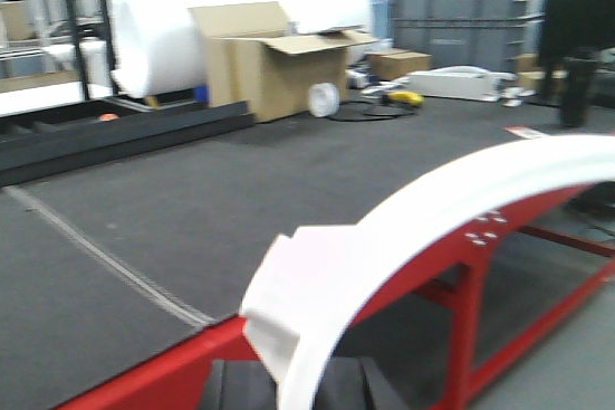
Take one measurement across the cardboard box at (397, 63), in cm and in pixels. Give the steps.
Actual size ≈ 24.3 cm
Edges: (370, 68), (431, 57)
Apparent size = √((431 − 370)² + (68 − 57)²) = 62 px
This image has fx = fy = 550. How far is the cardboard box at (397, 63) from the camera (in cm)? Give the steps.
Depth = focal length × actual size ÷ apparent size = 550 × 24.3 ÷ 62 = 215.6 cm
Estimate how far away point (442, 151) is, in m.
1.359
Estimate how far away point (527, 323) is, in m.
1.973
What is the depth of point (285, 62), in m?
1.688
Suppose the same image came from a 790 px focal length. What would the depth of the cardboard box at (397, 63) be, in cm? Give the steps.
Depth = focal length × actual size ÷ apparent size = 790 × 24.3 ÷ 62 = 309.6 cm
